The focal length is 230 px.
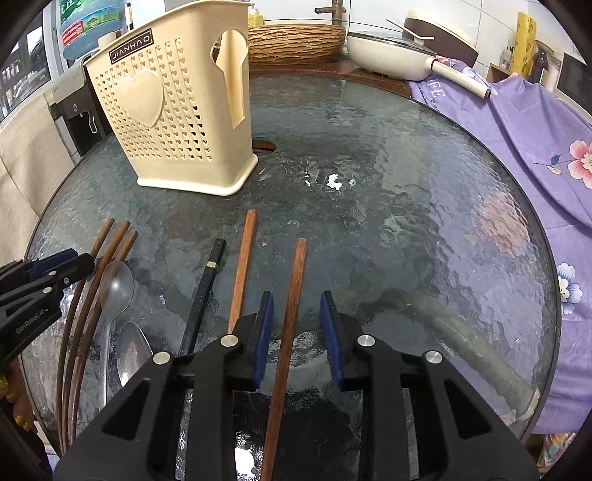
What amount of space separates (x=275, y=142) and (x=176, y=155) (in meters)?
0.12

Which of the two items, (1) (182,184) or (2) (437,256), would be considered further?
(1) (182,184)

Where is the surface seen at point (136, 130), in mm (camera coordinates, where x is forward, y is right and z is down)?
(146, -140, -95)

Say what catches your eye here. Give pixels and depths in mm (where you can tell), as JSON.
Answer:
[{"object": "black chopstick", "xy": [202, 296], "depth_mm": 131}, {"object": "purple flowered cloth", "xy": [518, 148]}, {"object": "woven basket", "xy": [296, 41]}, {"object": "white pan", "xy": [392, 52]}]

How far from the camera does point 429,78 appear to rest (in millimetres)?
454

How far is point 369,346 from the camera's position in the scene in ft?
0.23

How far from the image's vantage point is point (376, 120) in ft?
0.96

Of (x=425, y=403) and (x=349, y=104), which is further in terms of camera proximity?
(x=349, y=104)

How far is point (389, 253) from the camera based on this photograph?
0.15 meters

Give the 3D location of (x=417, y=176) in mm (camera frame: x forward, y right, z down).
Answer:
(210, 128, -66)

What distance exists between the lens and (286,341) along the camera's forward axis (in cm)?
11.5

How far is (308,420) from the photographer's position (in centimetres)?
9.1

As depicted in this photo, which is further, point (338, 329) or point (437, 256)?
point (437, 256)

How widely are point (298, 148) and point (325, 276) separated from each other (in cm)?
15.4

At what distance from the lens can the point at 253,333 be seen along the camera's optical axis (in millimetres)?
82

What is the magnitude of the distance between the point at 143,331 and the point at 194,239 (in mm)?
79

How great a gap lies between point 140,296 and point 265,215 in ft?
0.37

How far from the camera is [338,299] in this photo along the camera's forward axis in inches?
5.27
